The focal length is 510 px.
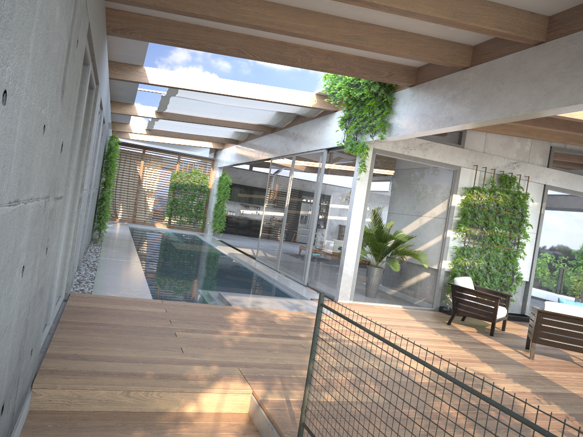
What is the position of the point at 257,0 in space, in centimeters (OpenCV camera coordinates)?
(-35, -223, 518)

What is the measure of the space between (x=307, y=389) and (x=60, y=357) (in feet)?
6.66

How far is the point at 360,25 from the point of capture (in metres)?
5.57

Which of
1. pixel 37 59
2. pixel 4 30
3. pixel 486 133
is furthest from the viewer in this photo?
pixel 486 133

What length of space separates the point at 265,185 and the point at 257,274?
42.7ft

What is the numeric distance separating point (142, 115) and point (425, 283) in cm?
790

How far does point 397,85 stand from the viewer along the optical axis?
7673 mm

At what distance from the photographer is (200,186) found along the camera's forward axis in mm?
20902

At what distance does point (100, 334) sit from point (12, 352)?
243 centimetres

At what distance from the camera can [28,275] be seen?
244 centimetres

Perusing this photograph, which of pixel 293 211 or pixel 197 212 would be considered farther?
pixel 197 212

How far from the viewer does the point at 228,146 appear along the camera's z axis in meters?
19.1

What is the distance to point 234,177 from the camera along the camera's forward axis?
23.2 m

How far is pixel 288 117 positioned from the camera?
1205 cm

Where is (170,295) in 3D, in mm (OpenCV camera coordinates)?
(-1744, 1115, 7294)

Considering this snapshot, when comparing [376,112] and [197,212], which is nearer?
[376,112]

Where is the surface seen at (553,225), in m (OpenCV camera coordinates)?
(5.16, 0.13, 9.99)

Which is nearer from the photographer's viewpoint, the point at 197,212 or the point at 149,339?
the point at 149,339

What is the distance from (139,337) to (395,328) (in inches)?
144

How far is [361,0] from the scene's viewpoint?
4364 mm

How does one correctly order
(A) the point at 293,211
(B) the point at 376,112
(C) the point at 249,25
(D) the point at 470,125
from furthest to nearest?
(A) the point at 293,211 > (B) the point at 376,112 > (D) the point at 470,125 > (C) the point at 249,25

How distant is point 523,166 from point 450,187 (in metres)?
1.63

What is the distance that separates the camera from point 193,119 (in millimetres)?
12927
